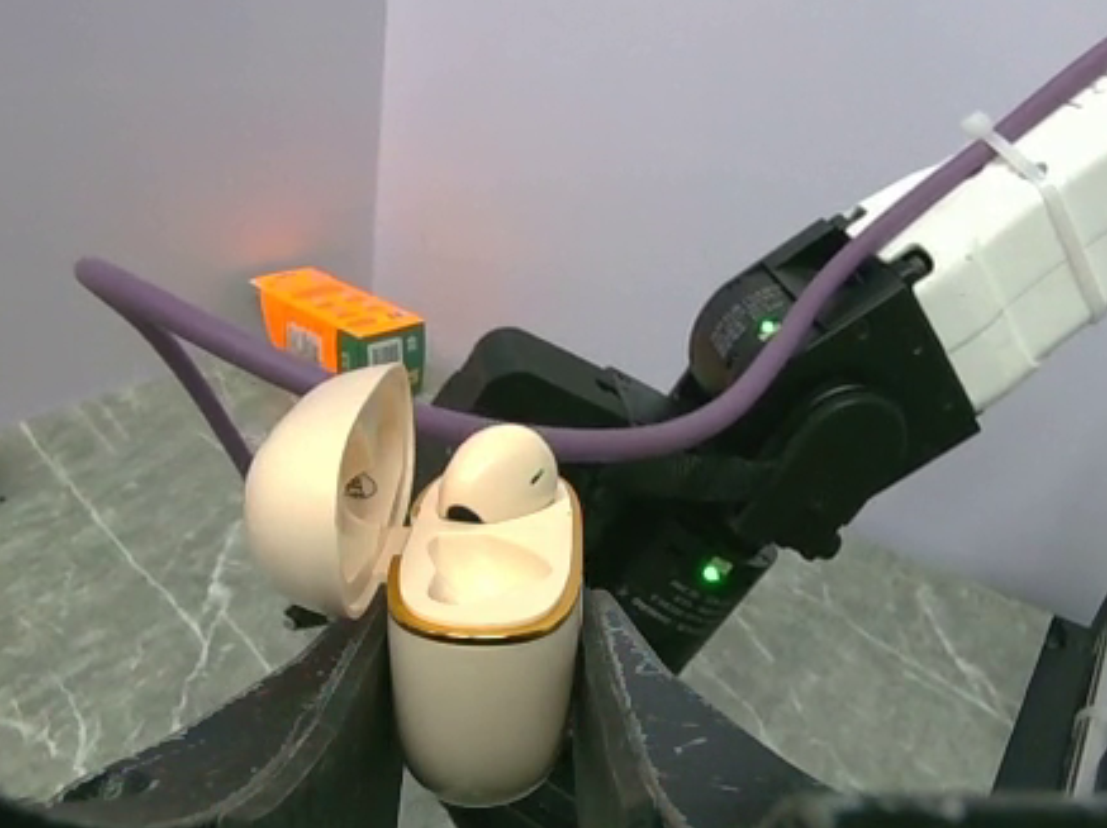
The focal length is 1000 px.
Question: How far does the charging case lie from the point of view of this shot?
Answer: Somewhere near 11.6 centimetres.

Question: How far off is the earbud at (502, 469) from the lid at (333, 469)?
Answer: Around 2.8 centimetres, point to point.

Question: Edge to edge, how wide is the earbud at (502, 469)?
Answer: I'd say 1.5 centimetres.

Question: What depth does the camera see the earbud at (502, 469) at?
Answer: It's roughly 13.1 centimetres from the lens.

